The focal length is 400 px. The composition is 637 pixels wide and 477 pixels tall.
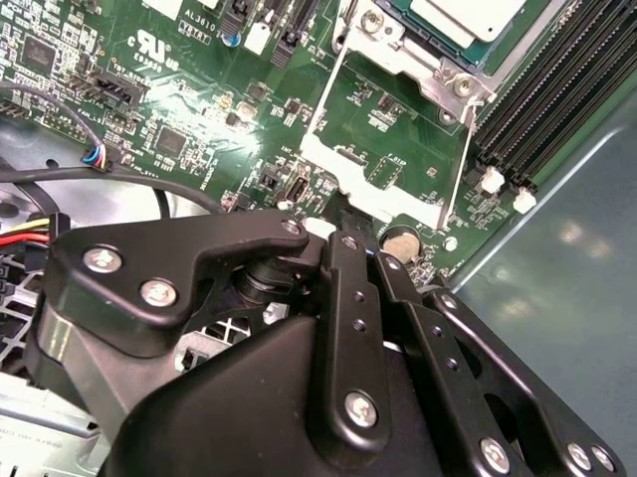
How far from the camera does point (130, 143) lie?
17.7 centimetres

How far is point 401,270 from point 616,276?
139 millimetres

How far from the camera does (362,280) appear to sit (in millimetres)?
106

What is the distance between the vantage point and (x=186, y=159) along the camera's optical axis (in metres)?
0.181

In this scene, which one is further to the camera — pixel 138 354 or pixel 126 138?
pixel 126 138

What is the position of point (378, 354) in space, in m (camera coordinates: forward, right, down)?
(0.080, 0.012, 0.024)

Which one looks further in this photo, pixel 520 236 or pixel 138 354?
pixel 520 236

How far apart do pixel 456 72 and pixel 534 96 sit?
38 millimetres

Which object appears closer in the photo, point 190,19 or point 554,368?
point 190,19

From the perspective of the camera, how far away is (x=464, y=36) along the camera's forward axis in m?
0.150

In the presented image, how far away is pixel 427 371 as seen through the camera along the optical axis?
8.4 cm

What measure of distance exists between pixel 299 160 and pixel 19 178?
118mm

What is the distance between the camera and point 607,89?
0.166 meters

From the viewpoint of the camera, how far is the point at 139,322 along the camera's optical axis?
67 millimetres

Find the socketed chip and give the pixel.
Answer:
[468,13]

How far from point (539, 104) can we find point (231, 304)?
0.153 metres

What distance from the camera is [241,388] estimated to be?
0.215 feet

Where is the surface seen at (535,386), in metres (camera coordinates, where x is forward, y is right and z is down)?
(0.100, 0.056, 0.039)
